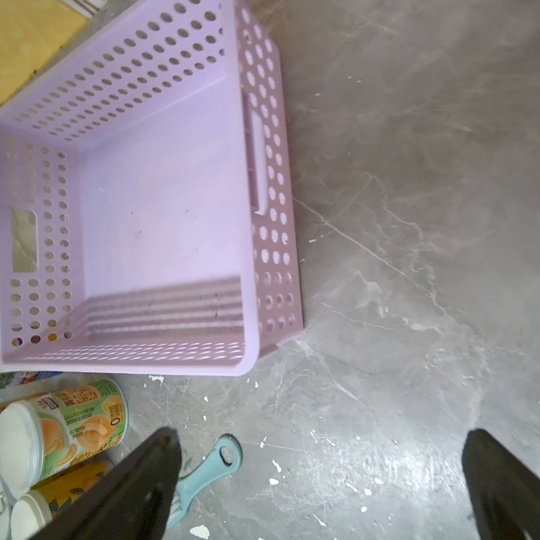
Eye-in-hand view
How deep is the lilac basket located at [140, 147] relative to the fingertips, in the gripper's pointing direction? (Unit: inches) Leave out the unit.
=> 12.3
What lateral offset do the fingertips have to make up to be aligned with the lilac basket located at [140, 147]? (Unit: inches)
=> left: 8.1
After going 2.8 inches forward, am I still short of the can located at [52, 430]?
=> yes
Which way in the onboard image, up or down, gets the tool pointing at the lilac basket located at [140, 147]?
=> up
how far sideways is the can located at [52, 430] from the tool tip
(Unit: inches)
=> left: 10.0
